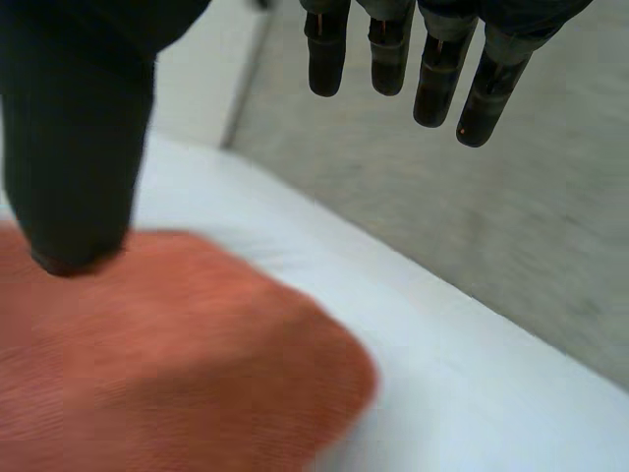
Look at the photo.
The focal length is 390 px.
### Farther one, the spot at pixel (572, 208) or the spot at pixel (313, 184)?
the spot at pixel (313, 184)

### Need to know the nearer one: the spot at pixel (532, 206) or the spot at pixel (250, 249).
the spot at pixel (250, 249)

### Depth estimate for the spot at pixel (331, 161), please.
about 77.6 cm

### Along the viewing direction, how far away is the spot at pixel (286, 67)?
about 84.3 cm

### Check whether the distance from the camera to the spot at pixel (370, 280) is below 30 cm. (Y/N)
N

